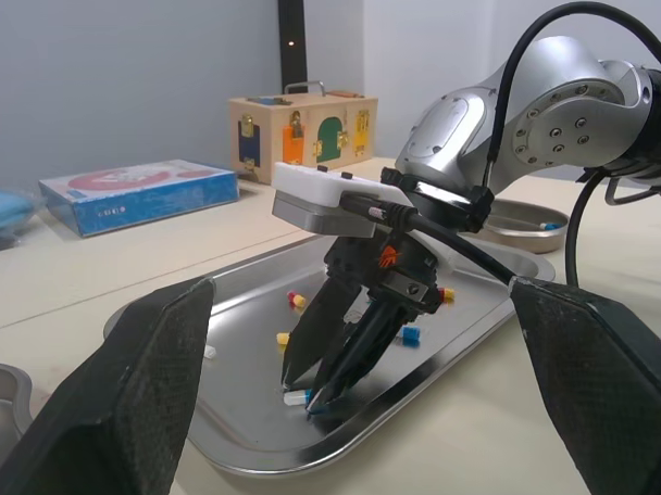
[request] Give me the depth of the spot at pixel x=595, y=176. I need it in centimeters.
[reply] 28.2 centimeters.
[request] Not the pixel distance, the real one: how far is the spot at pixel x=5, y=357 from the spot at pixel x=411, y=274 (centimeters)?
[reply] 27.7 centimeters.
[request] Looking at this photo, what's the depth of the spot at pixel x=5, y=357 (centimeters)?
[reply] 28.9 centimeters.
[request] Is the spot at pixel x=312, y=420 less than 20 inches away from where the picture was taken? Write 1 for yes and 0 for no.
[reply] 1
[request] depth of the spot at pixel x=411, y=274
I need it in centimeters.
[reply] 21.7 centimeters.
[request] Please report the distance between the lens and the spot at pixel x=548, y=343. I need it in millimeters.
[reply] 85 millimeters.
